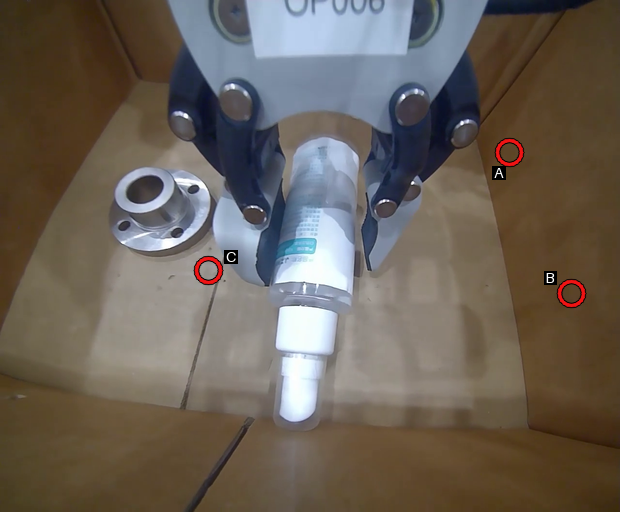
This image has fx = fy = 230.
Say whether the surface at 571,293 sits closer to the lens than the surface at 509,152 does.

yes

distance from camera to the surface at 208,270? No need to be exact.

Approximately 13 cm.

